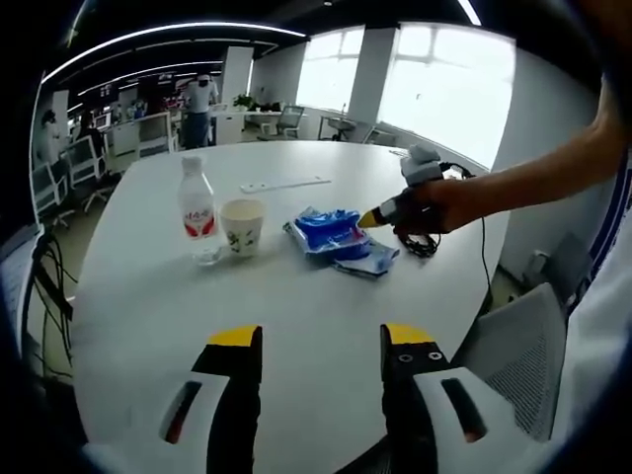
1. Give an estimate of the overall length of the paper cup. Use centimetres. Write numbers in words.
Nine centimetres
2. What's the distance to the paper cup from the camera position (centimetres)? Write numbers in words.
Twenty-nine centimetres
